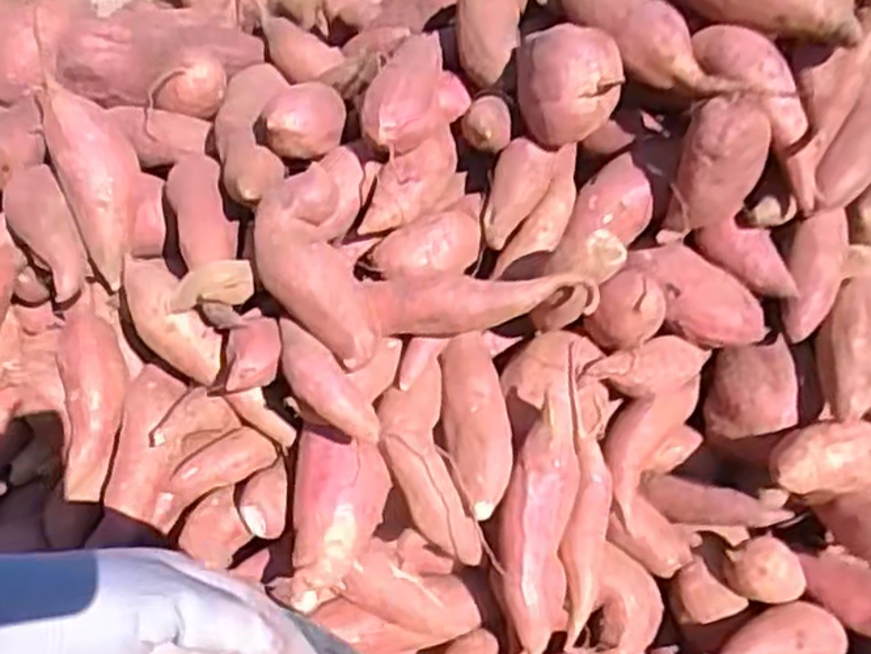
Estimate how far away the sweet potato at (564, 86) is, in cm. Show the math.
Opposite edges: (561, 23), (561, 148)
True size ≈ 9.1 cm
Apparent size = 148 − 23 = 125 px
Focal length ≈ 900 px
Depth = focal length × true size / apparent size = 900 × 9.1 / 125 = 65.5 cm
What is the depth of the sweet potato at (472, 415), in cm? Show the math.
Opposite edges: (455, 337), (495, 510)
True size ≈ 13.2 cm
Apparent size = √((495 − 455)² + (510 − 337)²) = 178 px
Depth = focal length × true size / apparent size = 900 × 13.2 / 178 = 66.7 cm
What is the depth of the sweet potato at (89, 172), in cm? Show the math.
Opposite edges: (45, 80), (122, 274)
True size ≈ 17.1 cm
Apparent size = √((122 − 45)² + (274 − 80)²) = 209 px
Depth = focal length × true size / apparent size = 900 × 17.1 / 209 = 73.6 cm
